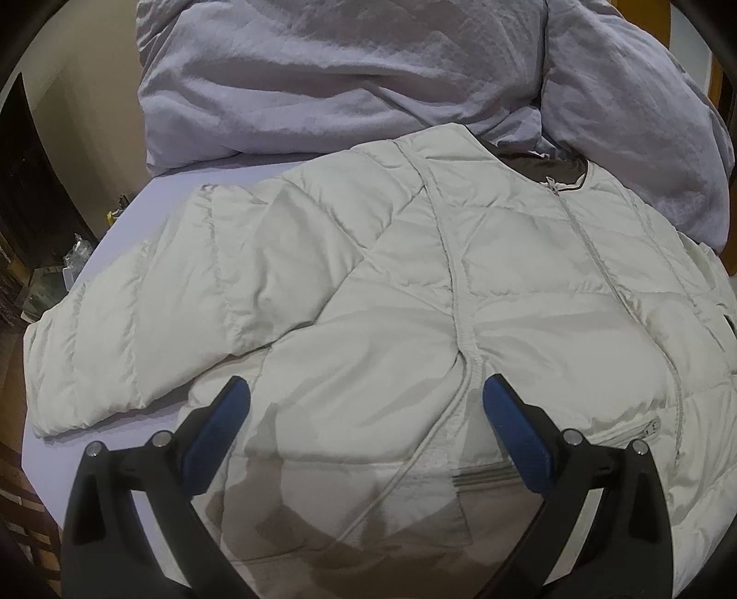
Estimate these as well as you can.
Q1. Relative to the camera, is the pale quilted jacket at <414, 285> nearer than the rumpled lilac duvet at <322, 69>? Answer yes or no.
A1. yes

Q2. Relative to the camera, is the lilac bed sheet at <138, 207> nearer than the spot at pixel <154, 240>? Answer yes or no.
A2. no

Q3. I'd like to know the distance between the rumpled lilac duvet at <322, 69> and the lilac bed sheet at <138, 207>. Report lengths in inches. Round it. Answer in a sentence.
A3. The distance of the rumpled lilac duvet at <322, 69> from the lilac bed sheet at <138, 207> is about 13 in.

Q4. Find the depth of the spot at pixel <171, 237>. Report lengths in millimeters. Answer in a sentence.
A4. The depth of the spot at pixel <171, 237> is 188 mm.

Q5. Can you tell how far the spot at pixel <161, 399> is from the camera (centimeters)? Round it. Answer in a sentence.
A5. The z-distance from the camera to the spot at pixel <161, 399> is 15 cm.

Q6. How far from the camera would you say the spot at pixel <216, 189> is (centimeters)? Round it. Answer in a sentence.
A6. The spot at pixel <216, 189> has a depth from the camera of 22 cm.

